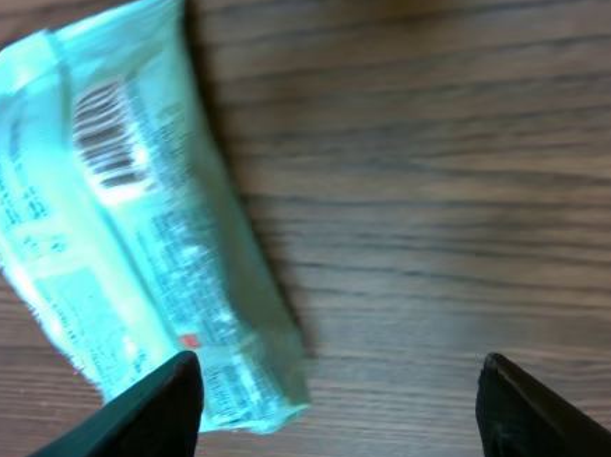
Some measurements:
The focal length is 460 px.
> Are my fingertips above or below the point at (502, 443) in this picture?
above
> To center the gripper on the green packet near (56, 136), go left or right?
left
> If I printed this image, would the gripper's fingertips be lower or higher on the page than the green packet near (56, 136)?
lower
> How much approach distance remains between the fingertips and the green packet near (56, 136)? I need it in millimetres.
34
